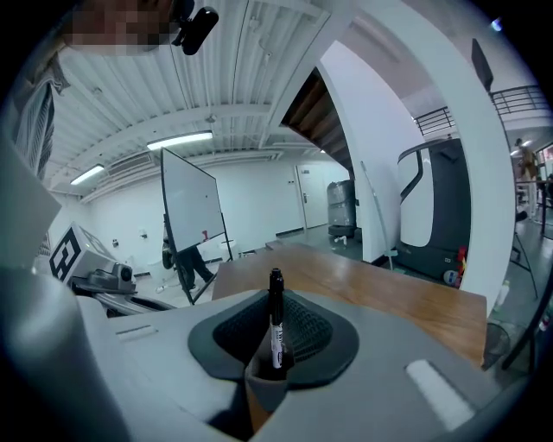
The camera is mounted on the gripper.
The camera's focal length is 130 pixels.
the point at (x=390, y=184) compared to the point at (x=353, y=267), nearer:
point at (x=353, y=267)
range to the black pen at (x=275, y=320) (meters):
0.1
the whiteboard at (x=191, y=212) camera depth (meters):
1.2
closer: the point at (x=346, y=210) or the point at (x=228, y=211):
point at (x=346, y=210)
the point at (x=200, y=153) range from camera (meters):
2.8
the point at (x=206, y=161) camera distance (meters):
2.7
est. distance the black pen at (x=275, y=320) to the point at (x=206, y=161) (meters):
3.4
